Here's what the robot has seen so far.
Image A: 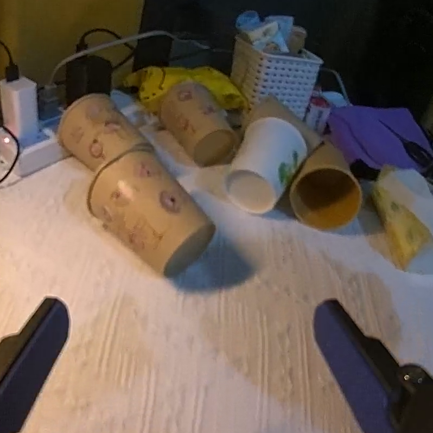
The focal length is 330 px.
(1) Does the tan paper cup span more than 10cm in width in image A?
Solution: no
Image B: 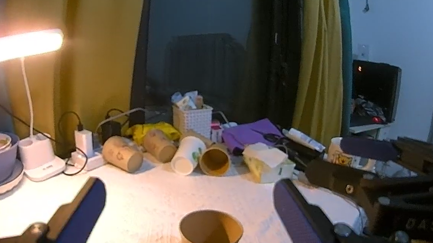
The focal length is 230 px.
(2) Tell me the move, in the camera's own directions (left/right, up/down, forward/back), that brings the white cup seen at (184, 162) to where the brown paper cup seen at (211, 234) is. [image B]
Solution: 3.9cm to the right / 5.4cm down / 24.4cm back
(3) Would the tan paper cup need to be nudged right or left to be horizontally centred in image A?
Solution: right
